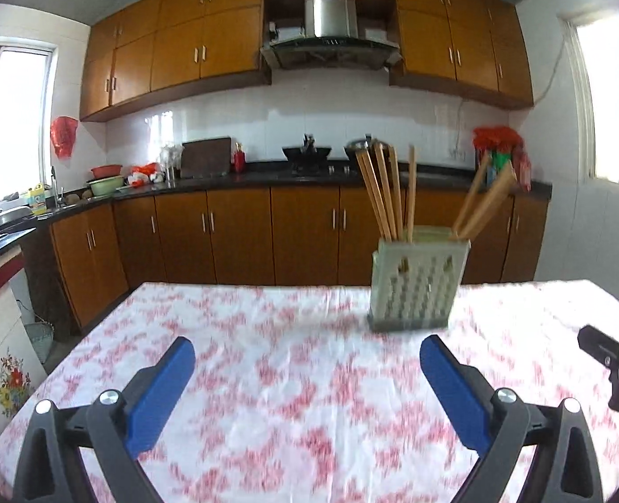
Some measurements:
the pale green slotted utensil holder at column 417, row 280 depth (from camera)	0.35 m
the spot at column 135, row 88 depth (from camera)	1.43 m
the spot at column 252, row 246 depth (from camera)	1.57 m
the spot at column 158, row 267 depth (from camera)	1.64 m
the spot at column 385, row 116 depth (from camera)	1.82 m
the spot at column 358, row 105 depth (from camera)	1.80 m
